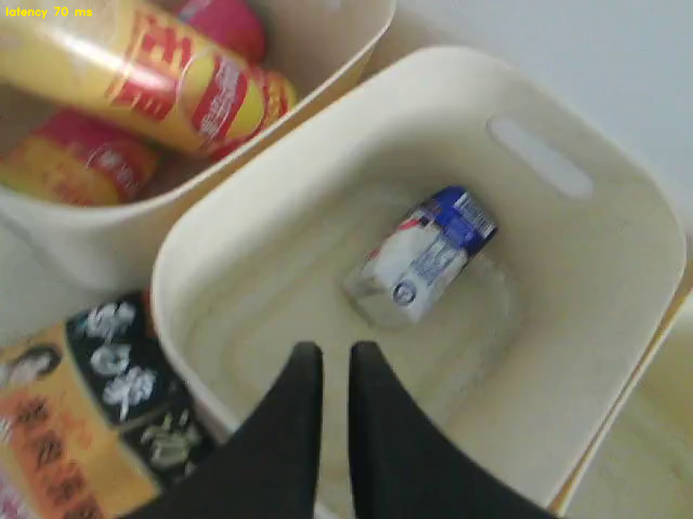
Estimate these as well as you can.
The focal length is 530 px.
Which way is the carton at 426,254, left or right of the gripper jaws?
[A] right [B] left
[A] right
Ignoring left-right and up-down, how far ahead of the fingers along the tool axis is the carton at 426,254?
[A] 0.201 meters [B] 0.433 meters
[A] 0.201 meters
